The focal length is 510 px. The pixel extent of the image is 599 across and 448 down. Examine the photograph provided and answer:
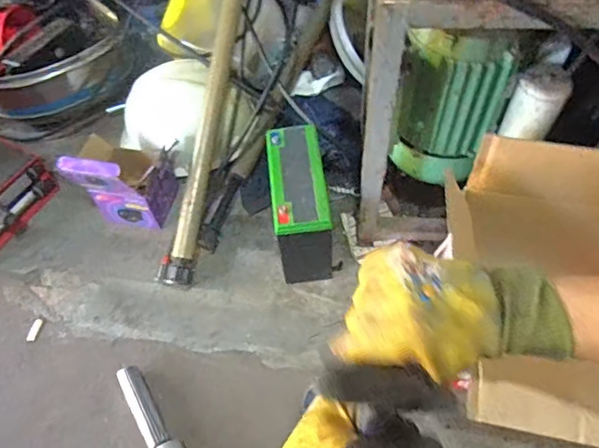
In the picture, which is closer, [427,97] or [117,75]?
[427,97]

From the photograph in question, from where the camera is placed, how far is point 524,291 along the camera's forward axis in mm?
354

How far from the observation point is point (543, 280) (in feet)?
1.162

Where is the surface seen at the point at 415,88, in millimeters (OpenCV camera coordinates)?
(150, -176, 662)

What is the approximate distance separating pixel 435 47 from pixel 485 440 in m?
0.497

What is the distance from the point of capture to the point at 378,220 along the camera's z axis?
32.18 inches

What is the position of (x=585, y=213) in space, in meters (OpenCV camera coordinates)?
(0.358, -0.013, 0.641)

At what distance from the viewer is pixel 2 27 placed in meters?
0.992

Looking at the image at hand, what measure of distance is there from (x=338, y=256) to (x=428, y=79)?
13.32 inches

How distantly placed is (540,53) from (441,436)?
49.2 centimetres

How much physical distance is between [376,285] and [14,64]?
894 mm

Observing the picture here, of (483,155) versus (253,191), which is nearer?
(483,155)

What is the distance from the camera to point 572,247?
2.363 feet

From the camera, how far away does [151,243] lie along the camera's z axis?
86.0cm

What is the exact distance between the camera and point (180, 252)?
799mm

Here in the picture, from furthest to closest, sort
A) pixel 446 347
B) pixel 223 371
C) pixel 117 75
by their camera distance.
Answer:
1. pixel 117 75
2. pixel 223 371
3. pixel 446 347

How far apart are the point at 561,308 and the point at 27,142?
0.972 metres

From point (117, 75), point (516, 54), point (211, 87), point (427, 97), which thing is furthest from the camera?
point (117, 75)

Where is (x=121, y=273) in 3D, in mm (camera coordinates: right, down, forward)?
(-291, 81, 837)

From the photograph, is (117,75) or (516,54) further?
(117,75)

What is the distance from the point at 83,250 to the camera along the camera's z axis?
0.861 m

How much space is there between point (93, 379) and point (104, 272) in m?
0.177

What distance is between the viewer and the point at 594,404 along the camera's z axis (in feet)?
1.667
